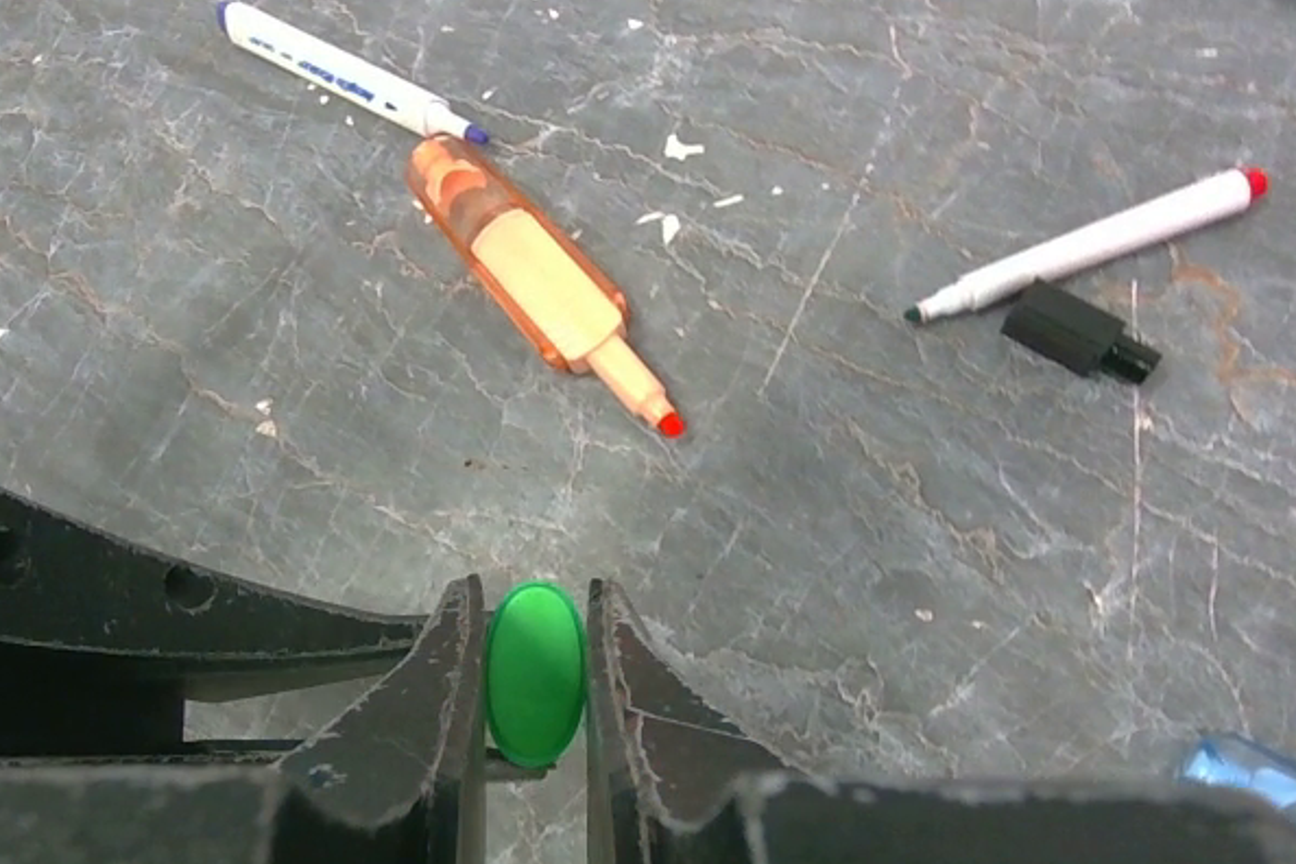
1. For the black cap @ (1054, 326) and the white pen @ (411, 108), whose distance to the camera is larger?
The white pen
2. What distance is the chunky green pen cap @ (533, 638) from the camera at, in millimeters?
154 millimeters
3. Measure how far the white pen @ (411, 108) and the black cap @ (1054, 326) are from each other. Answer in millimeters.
187 millimeters
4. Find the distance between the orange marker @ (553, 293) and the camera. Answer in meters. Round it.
0.25 meters
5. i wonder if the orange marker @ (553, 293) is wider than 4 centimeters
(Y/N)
N
